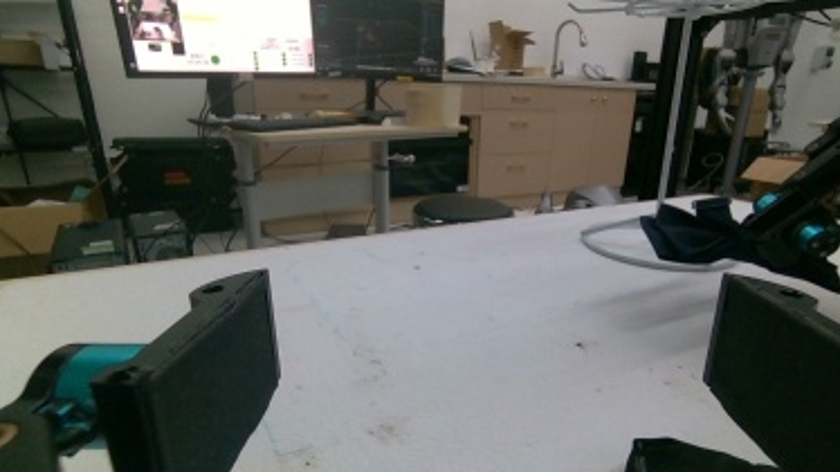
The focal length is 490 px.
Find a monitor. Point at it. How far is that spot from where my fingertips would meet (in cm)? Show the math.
Where the fingertips would meet: pixel (484, 301), depth ≈ 11.4 cm
Monitor: pixel (185, 39), depth ≈ 143.2 cm
Forward = object depth - fingertip depth = 143.2 - 11.4 = 131.8 cm
Right of the fingertips ≈ -77.2 cm
Down from the fingertips ≈ -68.9 cm
Distance = √(forward² + right² + down²) = √(131.8² + (-77.2)² + (-68.9)²) = 167.6 cm
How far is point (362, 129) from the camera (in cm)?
155.7
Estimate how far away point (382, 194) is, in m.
2.091
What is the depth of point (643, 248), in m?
0.451
